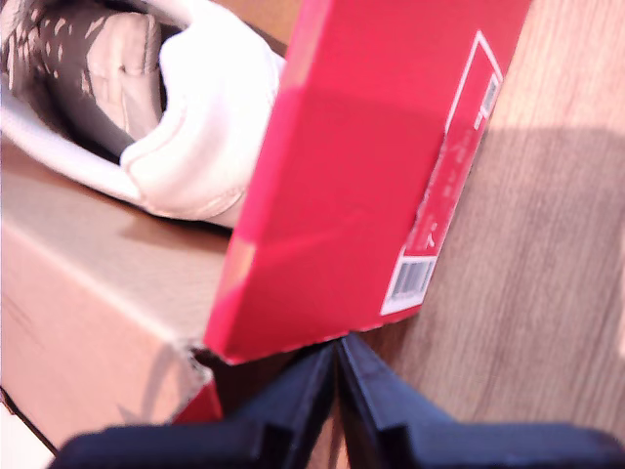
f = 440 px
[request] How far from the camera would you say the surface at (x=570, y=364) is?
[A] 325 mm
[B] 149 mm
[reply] [B]
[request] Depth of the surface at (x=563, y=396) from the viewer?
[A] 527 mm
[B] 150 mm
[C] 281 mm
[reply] [B]
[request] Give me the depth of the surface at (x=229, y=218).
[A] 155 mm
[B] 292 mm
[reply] [A]
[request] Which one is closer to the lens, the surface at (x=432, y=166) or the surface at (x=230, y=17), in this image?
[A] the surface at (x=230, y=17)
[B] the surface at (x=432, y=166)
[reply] [B]
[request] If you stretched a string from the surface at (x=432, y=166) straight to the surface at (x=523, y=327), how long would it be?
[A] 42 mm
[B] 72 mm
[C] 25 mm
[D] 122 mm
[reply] [B]
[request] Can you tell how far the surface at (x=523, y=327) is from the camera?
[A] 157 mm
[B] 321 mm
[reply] [A]
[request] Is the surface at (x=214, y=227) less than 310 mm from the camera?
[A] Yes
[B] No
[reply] [A]
